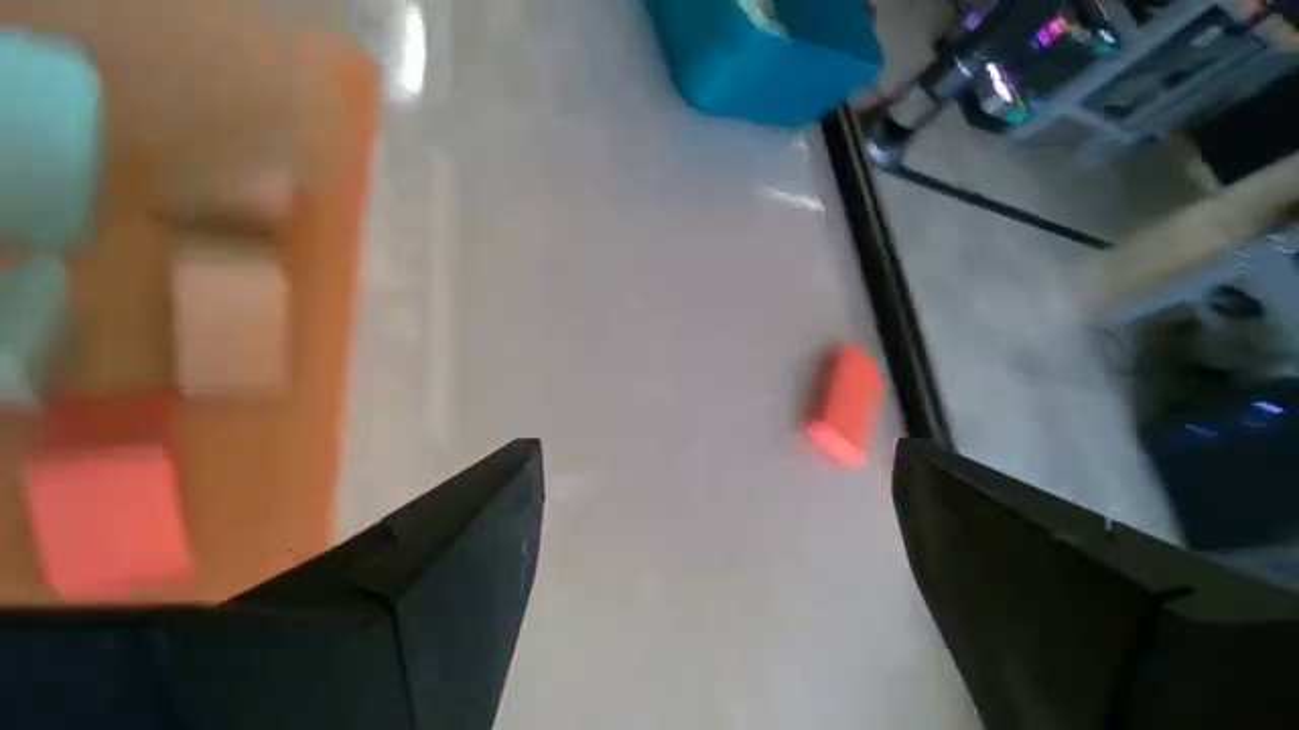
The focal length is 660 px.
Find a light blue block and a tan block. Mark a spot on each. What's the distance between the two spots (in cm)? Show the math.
Light blue block: at (33, 284), depth ~ 16.9 cm
Tan block: at (228, 274), depth ~ 20.0 cm
Gap across the image ~ 3.1 cm
Depth gap = 20.0 - 16.9 = 3.1 cm
Distance = sqrt(gap across the image**2 + depth gap**2) = sqrt(3.1**2 + 3.1**2) = 4.4 cm
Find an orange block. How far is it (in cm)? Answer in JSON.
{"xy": [841, 424], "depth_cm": 33.2}
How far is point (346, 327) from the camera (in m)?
0.242
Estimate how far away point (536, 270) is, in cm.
29.8
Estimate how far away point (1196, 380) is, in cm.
247.2
